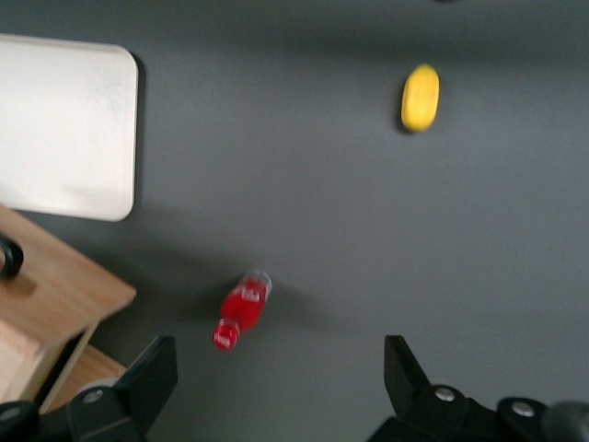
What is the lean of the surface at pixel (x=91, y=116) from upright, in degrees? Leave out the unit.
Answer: 90
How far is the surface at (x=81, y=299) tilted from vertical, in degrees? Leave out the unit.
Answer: 1
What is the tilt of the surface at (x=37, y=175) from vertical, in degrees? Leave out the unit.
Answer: 90
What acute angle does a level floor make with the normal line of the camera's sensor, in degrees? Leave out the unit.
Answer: 80
